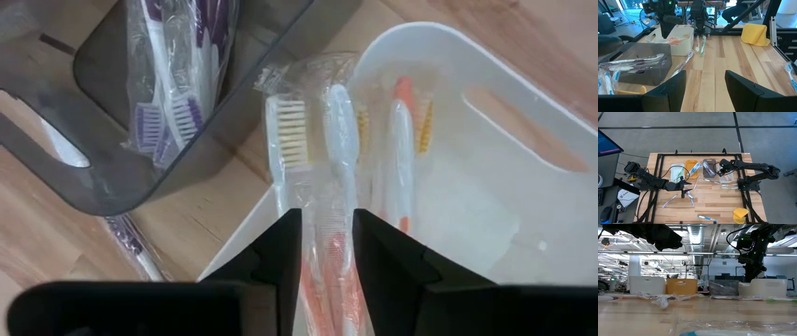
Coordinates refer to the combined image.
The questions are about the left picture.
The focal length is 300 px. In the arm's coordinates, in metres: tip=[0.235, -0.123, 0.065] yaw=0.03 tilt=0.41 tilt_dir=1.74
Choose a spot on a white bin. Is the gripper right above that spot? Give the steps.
White bin: pixel (467, 160)
Spot straight below the gripper: (327, 216)
Error right in the picture ≈ 0.087 m
Error up in the picture ≈ 0.027 m
Picture right, in the arm's axes = (cos(yaw), sin(yaw)) = (cos(0.03), sin(0.03)) = (1.000, 0.030)
Picture up, in the arm's axes = (-sin(yaw), cos(yaw)) = (-0.030, 1.000)
Move = error right × picture right + error up × picture up = 0.087 × (1.000, 0.030) + 0.027 × (-0.030, 1.000) = (0.086, 0.030) m
New position = tip + move = (0.235, -0.123) + (0.086, 0.030) = (0.321, -0.093) m
Distance to move = √(0.086² + 0.030²) = 0.091 m
Lined up (within 0.02 m)? 0.091 ≥ 0.02, so no
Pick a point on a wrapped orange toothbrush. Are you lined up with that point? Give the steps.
Wrapped orange toothbrush: pixel (333, 206)
Spot straight below the gripper: (327, 216)
Error right in the picture ≈ 0.002 m
Error up in the picture ≈ 0.004 m
Picture right, in the arm's axes = (cos(yaw), sin(yaw)) = (cos(0.03), sin(0.03)) = (1.000, 0.030)
Picture up, in the arm's axes = (-sin(yaw), cos(yaw)) = (-0.030, 1.000)
Move = error right × picture right + error up × picture up = 0.002 × (1.000, 0.030) + 0.004 × (-0.030, 1.000) = (0.002, 0.004) m
New position = tip + move = (0.235, -0.123) + (0.002, 0.004) = (0.237, -0.119) m
Distance to move = √(0.002² + 0.004²) = 0.004 m
Lined up (within 0.02 m)? 0.004 < 0.02, so yes
